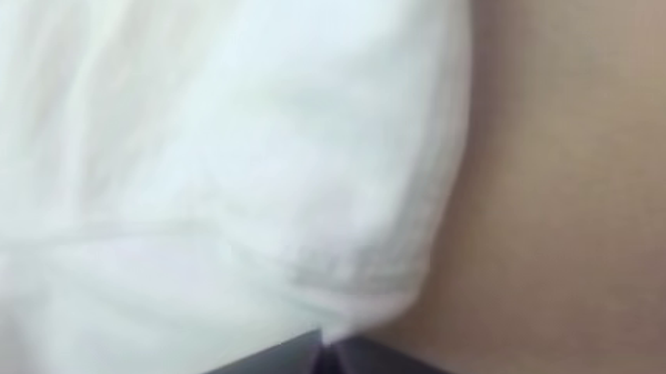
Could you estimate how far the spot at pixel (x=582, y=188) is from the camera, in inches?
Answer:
3.7
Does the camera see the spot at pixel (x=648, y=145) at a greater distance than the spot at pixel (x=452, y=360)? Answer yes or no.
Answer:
No
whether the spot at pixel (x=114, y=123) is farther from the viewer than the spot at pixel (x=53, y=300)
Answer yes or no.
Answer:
No
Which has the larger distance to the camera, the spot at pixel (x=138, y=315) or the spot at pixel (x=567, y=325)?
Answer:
spot at pixel (x=138, y=315)
